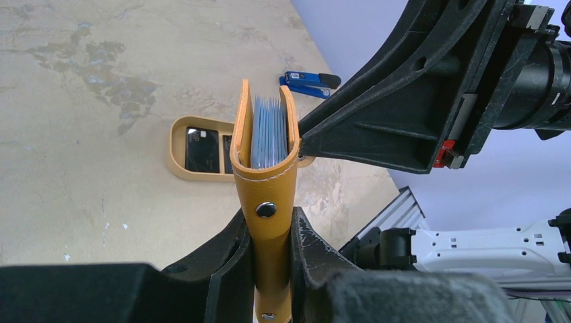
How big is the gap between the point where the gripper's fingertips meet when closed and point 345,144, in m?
0.06

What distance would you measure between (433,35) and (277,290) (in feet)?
0.48

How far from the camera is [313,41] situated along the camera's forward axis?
81.6cm

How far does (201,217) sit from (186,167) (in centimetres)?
8.4

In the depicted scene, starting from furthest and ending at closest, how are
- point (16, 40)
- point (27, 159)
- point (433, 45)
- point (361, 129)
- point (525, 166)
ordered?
point (525, 166) → point (16, 40) → point (27, 159) → point (361, 129) → point (433, 45)

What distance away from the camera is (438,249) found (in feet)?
1.54

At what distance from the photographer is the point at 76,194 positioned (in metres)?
0.38

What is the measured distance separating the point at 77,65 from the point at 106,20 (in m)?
0.11

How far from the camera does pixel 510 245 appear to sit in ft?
1.33

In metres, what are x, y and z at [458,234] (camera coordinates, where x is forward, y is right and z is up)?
(0.458, 0.270, -0.112)

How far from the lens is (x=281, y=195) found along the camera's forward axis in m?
0.09

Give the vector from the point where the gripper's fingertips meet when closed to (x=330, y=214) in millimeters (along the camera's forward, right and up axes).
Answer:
(479, 97, -83)

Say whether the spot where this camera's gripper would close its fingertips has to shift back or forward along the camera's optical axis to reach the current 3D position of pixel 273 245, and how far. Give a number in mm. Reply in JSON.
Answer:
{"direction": "back", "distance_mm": 41}

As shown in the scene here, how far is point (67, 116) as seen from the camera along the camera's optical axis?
409 mm

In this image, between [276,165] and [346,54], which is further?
[346,54]

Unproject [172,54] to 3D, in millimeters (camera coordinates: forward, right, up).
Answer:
(542, -222, 208)

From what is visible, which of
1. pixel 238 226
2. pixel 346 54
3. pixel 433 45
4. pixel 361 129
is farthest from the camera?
pixel 346 54

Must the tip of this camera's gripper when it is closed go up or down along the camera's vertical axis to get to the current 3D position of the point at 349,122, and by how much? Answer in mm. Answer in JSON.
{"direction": "up", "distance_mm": 50}

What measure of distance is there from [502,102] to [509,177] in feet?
1.98

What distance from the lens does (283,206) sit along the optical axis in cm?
9.7

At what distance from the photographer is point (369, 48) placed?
0.74 m

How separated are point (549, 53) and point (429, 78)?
0.240 feet

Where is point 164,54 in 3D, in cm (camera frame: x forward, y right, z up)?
(53.3, -23.2, 20.5)

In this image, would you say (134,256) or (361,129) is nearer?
(361,129)

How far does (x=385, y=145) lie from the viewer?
0.18 metres

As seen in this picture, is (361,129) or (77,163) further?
(77,163)

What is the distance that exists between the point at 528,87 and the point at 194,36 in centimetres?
57.9
